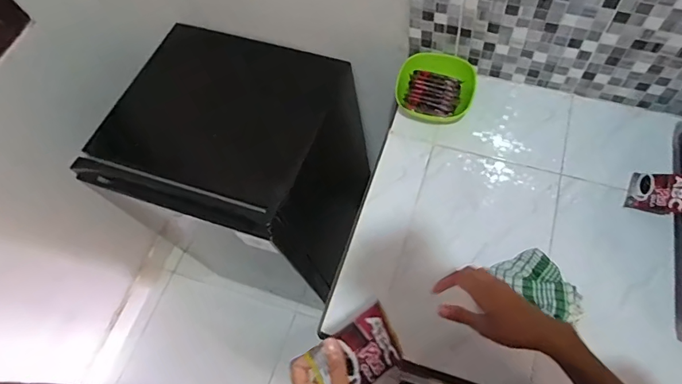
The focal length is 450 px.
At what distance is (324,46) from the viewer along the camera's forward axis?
1056 mm

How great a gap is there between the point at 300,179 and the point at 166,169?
269 mm

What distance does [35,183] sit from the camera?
141.2cm

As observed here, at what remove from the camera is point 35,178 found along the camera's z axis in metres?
1.411

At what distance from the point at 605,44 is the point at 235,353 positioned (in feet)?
4.700

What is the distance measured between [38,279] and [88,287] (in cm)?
14.2

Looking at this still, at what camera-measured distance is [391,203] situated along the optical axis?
0.821 metres

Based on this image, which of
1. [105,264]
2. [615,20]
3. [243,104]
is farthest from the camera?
[105,264]

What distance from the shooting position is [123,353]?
1557 mm

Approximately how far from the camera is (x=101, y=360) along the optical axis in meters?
1.519

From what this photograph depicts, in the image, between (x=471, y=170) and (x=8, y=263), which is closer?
(x=471, y=170)

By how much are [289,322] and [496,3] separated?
125.7cm

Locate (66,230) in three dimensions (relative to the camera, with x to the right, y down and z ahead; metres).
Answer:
(-0.839, 0.115, 1.483)

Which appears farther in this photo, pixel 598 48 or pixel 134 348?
pixel 134 348

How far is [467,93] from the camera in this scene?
32.69 inches

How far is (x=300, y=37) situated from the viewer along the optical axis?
1065 mm

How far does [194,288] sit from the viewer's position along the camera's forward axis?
65.08 inches

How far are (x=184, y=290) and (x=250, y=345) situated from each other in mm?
301

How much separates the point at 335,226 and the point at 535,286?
0.442 metres

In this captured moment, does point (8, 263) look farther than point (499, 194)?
Yes

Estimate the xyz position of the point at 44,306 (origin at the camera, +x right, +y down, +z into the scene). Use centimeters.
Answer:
(-86.4, 33.1, 143.5)

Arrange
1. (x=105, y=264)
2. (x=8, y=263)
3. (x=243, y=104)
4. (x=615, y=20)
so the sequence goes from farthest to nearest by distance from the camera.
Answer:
(x=105, y=264) > (x=8, y=263) > (x=243, y=104) > (x=615, y=20)

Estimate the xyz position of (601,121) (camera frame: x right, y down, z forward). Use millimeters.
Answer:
(510, -138, 818)
